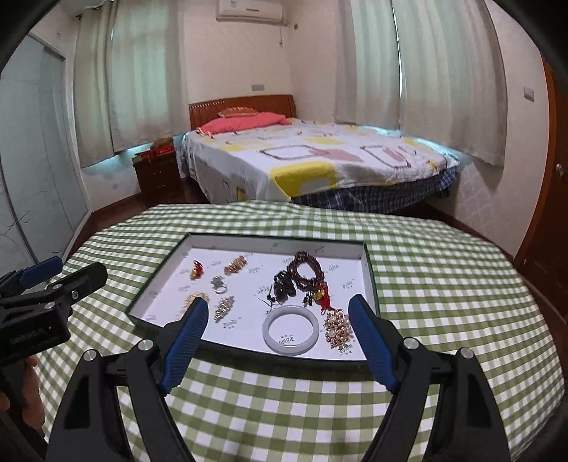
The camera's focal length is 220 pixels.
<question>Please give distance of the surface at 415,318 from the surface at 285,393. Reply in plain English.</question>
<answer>Approximately 201 mm.</answer>
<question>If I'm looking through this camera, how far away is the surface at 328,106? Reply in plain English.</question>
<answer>Roughly 2047 mm from the viewpoint.</answer>
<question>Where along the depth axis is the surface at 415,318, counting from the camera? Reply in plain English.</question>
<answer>It's about 249 mm away.</answer>
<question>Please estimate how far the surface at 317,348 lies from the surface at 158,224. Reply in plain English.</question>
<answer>It comes to 496 mm.</answer>
